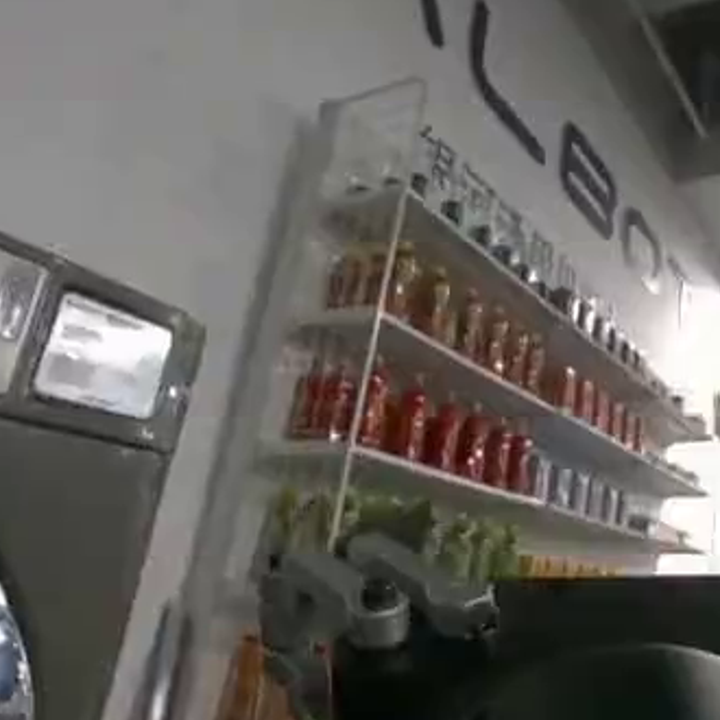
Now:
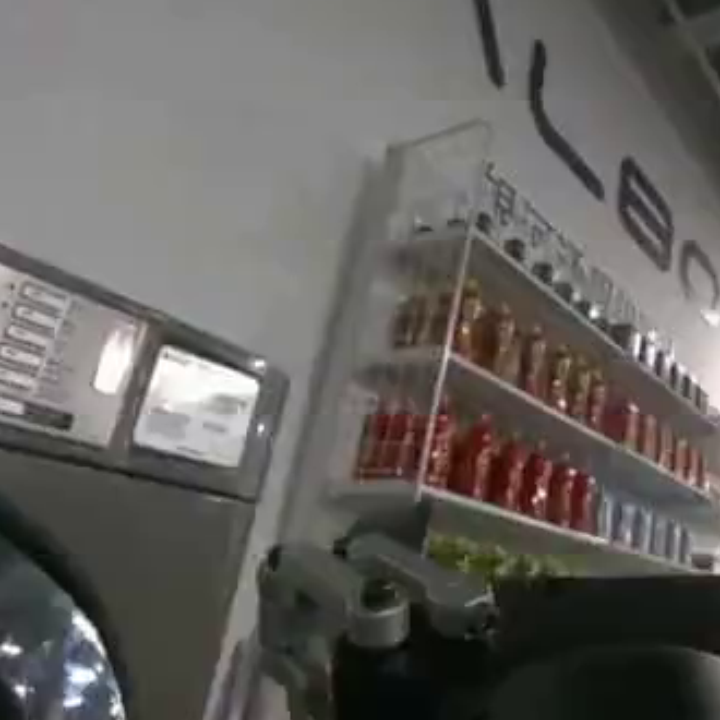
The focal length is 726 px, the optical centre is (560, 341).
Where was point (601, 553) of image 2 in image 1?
[536, 513]
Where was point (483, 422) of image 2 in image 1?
[417, 383]
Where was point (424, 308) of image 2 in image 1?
[358, 269]
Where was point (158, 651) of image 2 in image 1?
[64, 602]
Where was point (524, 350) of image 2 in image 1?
[461, 313]
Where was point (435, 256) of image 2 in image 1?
[369, 216]
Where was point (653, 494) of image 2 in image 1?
[590, 457]
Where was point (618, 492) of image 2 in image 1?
[555, 454]
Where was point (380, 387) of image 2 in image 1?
[313, 348]
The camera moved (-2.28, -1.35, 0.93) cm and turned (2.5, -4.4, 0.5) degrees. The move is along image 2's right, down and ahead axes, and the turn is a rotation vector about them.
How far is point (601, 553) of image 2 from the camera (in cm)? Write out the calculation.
Same point in image 1: (536, 513)
Lens distortion: small
Without the rotation = (536, 513) rotated by (-2.5, 4.4, -0.5) degrees = (593, 547)
Shift in x = 593 − 601 = -8 px, too small to triangulate
Depth ≈ 229.1 cm
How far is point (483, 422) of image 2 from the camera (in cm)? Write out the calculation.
Same point in image 1: (417, 383)
Lens distortion: small
Without the rotation = (417, 383) rotated by (-2.5, 4.4, -0.5) degrees = (474, 415)
Shift in x = 474 − 483 = -9 px, too small to triangulate
Depth ≈ 188.9 cm
